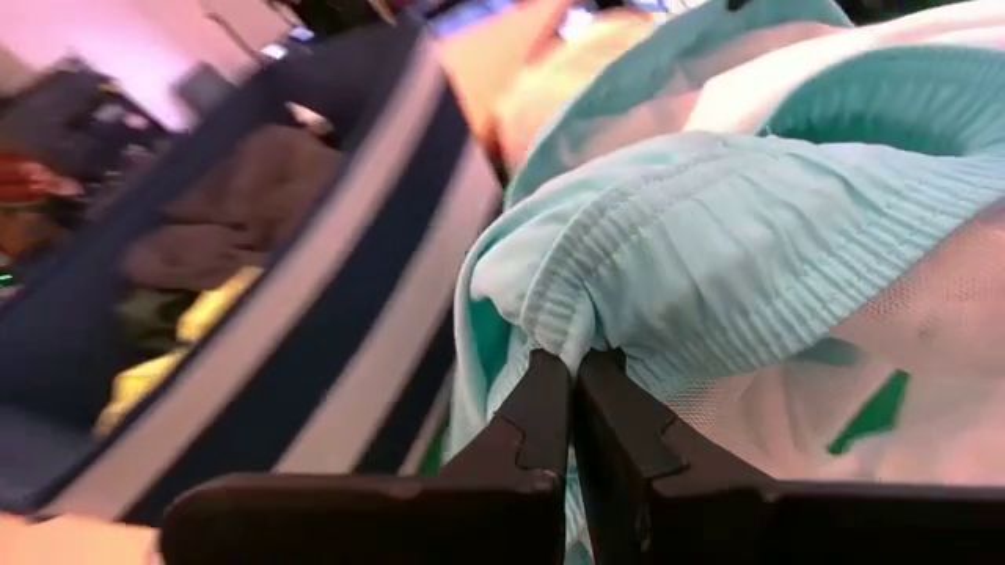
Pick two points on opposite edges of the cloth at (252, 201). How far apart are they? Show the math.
Actual span ≈ 18.8 cm
Endpoints: (151, 288), (320, 143)
Apparent span = √((320 − 151)² + (288 − 143)²) = 223 px
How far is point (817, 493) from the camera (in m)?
0.034
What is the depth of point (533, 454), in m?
0.063
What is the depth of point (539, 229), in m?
0.104
